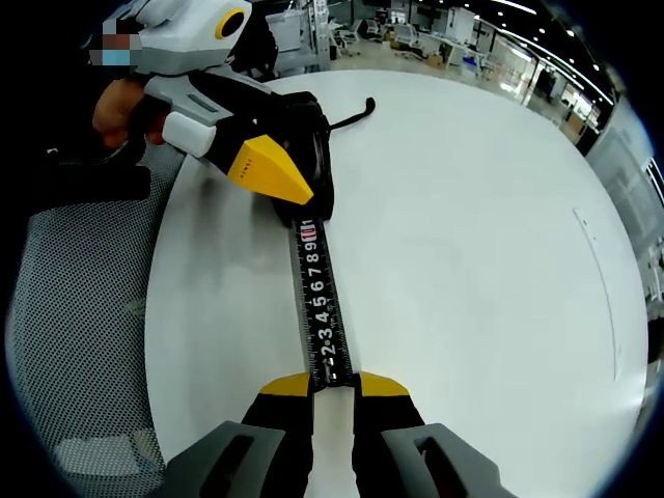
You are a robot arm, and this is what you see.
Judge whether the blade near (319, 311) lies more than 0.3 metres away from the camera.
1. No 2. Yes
1. No
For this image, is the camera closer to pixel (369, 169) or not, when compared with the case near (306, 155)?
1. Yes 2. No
2. No
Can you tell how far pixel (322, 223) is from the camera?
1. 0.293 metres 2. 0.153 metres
2. 0.153 metres
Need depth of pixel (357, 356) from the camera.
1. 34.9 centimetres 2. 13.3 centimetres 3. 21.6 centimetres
2. 13.3 centimetres
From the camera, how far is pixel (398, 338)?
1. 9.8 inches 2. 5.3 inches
2. 5.3 inches
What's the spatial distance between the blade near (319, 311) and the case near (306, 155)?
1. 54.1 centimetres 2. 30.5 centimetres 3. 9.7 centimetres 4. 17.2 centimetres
3. 9.7 centimetres
